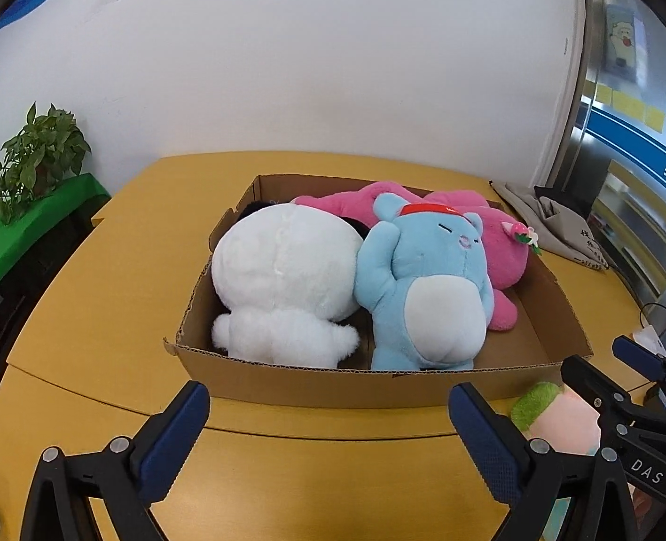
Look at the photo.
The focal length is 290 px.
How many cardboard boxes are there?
There is one cardboard box.
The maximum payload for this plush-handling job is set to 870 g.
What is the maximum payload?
870 g
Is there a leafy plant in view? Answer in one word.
Yes
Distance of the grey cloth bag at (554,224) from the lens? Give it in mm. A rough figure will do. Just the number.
559
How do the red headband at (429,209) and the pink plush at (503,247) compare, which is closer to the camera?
red headband
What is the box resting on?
A yellow wooden table
